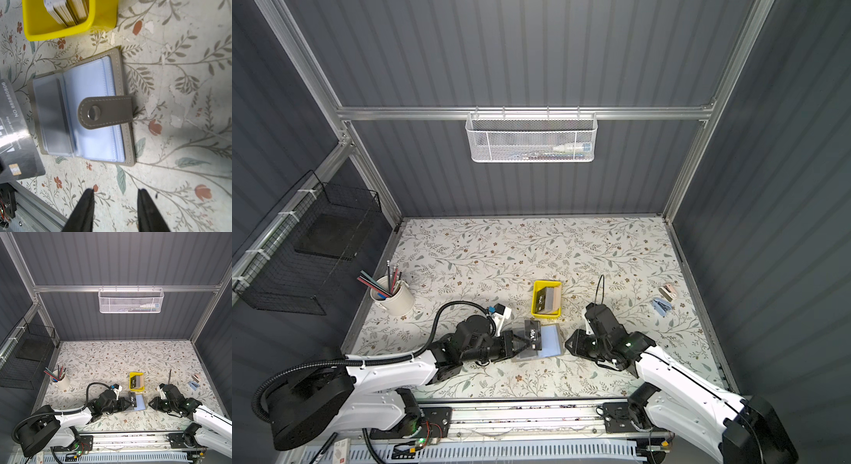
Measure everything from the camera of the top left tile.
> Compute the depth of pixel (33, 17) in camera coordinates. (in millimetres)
151
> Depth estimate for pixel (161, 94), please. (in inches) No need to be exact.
5
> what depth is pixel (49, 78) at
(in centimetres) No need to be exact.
19
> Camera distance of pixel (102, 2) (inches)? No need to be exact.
4
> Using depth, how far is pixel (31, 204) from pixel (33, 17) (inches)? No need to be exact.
12
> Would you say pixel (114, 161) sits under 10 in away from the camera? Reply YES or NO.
YES
